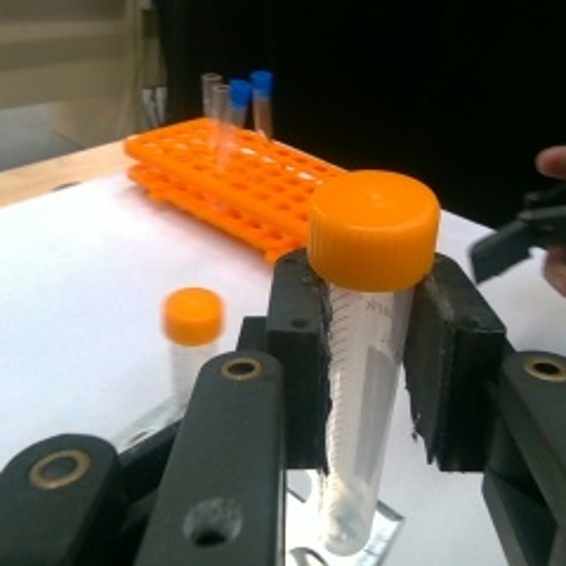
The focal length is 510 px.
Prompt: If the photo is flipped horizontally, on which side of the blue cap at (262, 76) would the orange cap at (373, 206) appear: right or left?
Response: Left.

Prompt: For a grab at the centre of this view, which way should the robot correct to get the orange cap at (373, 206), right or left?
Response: Right.

